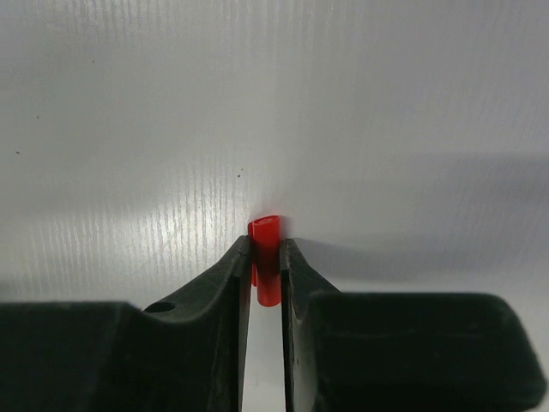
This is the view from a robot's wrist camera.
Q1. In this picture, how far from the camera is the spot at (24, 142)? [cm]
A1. 14.2 centimetres

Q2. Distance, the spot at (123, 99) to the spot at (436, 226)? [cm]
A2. 13.8 centimetres

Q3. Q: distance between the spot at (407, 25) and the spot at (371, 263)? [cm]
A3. 9.5 centimetres

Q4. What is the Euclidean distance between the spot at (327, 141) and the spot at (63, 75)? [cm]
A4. 10.7 centimetres

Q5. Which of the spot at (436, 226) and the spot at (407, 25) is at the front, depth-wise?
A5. the spot at (407, 25)

